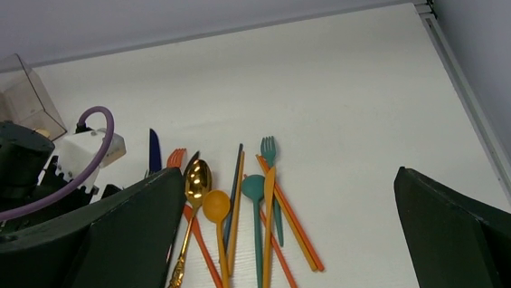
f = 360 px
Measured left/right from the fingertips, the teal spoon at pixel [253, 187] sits five centimetres left.
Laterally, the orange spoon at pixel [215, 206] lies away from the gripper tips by ten centimetres left.
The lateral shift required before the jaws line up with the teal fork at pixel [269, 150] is three centimetres left.
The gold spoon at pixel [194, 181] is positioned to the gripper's left.
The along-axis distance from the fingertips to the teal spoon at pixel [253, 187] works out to eighteen centimetres.
